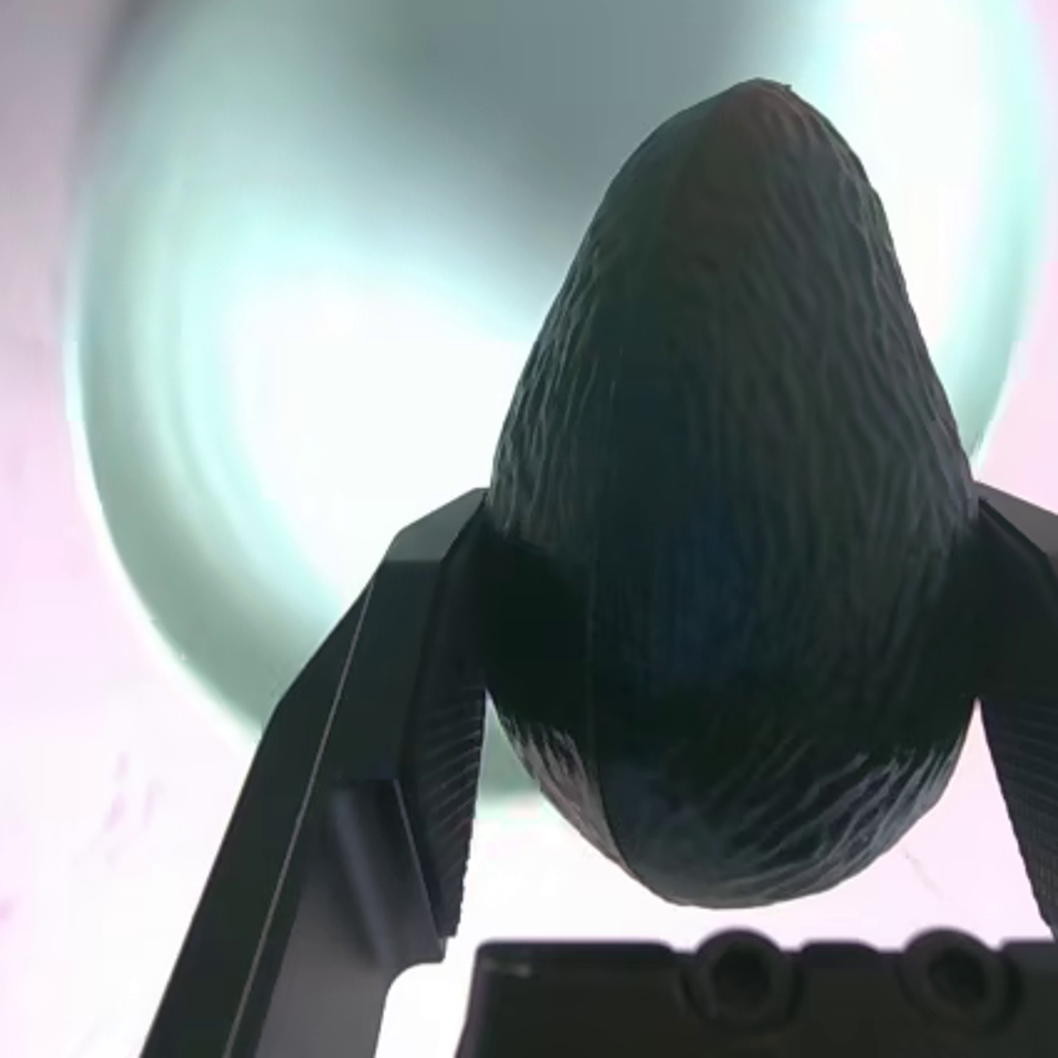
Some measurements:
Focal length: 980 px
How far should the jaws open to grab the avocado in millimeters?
51 mm
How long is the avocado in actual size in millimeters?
86 mm
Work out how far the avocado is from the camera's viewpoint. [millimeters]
87 mm
